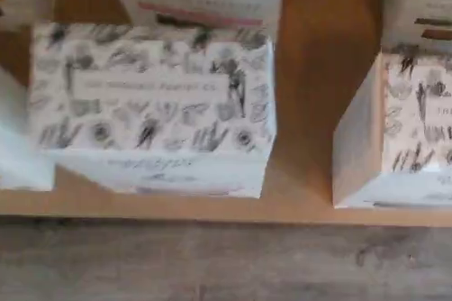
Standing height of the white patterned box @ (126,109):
19 cm.
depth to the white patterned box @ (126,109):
27 cm.
